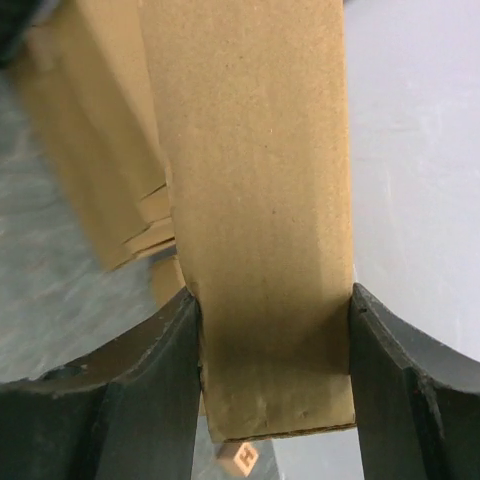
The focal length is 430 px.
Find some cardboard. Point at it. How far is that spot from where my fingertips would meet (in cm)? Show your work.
Where the fingertips would meet: at (277, 290), depth ≈ 15.0 cm
Cardboard: at (247, 70), depth ≈ 10.8 cm
Ahead = object depth − fingertip depth = 10.8 − 15.0 = -4.2 cm
Right of the fingertips ≈ -0.7 cm
Down from the fingertips ≈ -6.0 cm
Total distance = √(ahead² + right² + down²) = √((-4.2)² + (-0.7)² + (-6.0)²) = 7.4 cm
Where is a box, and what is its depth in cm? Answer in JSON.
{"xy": [79, 72], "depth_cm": 38.4}
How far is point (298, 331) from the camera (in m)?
0.125
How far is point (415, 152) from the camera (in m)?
0.509
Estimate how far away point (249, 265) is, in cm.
12.0
